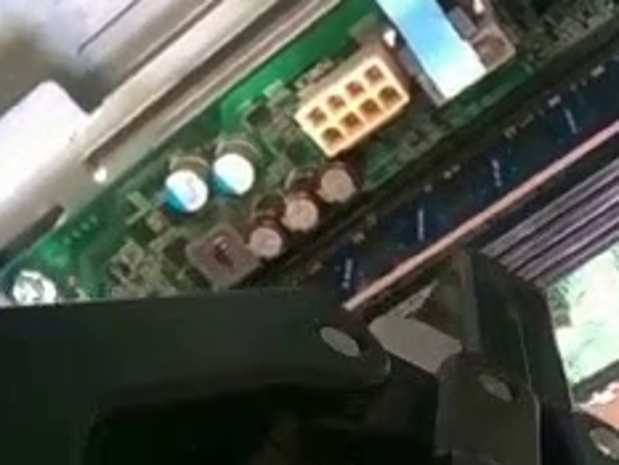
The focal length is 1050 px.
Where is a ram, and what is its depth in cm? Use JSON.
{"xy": [585, 102], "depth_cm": 17.5}
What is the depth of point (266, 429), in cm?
10.6
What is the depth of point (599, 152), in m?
0.198
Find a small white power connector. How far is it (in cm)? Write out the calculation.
Position in the image: (352, 107)
Edge pixels: (307, 134), (400, 67)
Size in the image = sqrt((400 - 307)^2 + (134 - 67)^2) = 115 px
Actual size: about 2.0 cm
Depth = focal length * actual size / size in the image = 1050 * 2.0 / 115 = 18.3 cm
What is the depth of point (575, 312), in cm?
22.0
